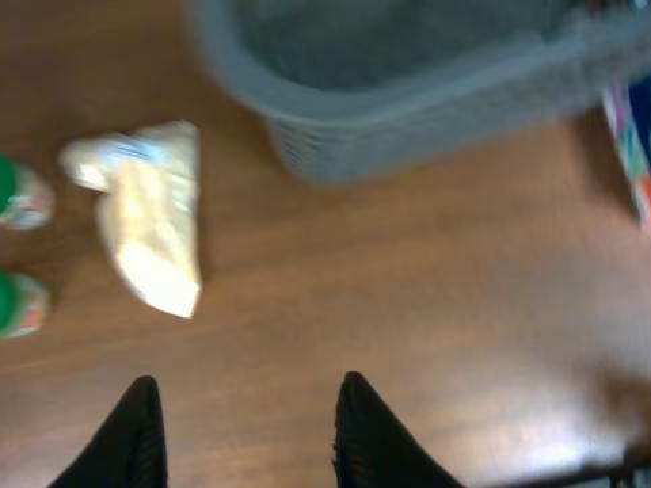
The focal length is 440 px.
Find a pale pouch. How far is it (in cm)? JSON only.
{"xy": [140, 167], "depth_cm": 43.9}
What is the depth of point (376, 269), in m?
0.468
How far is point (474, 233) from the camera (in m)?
0.472
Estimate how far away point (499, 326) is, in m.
0.455
